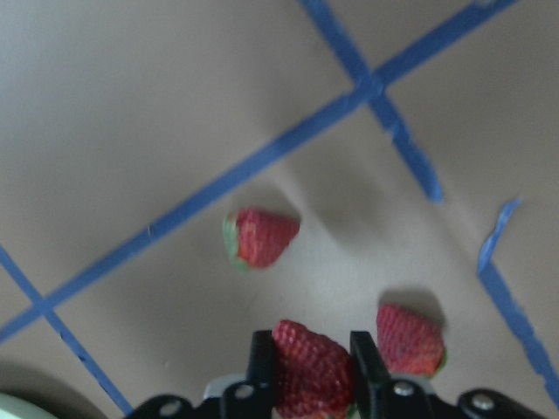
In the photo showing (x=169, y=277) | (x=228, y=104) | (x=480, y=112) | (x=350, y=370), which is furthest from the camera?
(x=169, y=277)

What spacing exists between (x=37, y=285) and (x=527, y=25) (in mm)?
292

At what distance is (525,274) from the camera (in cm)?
19.1

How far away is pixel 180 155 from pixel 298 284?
91mm

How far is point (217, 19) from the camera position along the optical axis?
0.604 feet

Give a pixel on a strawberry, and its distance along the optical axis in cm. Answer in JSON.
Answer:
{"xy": [310, 370], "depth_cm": 14.1}

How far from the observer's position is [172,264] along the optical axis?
22.7cm

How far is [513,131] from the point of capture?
174 millimetres

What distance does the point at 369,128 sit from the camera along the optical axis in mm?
185

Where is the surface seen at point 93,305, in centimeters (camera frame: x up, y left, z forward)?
(-5.8, 11.5, 24.8)

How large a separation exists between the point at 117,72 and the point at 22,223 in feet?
0.366

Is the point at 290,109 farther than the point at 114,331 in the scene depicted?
No

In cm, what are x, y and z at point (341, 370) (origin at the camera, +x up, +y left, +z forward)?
(-5.6, -2.1, 14.1)

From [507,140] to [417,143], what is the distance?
0.122 feet

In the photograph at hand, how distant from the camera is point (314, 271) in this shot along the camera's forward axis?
0.695 feet

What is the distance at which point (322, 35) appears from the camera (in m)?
0.177

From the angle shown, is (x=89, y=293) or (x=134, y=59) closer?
(x=134, y=59)

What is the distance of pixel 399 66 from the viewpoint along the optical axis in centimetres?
17.5
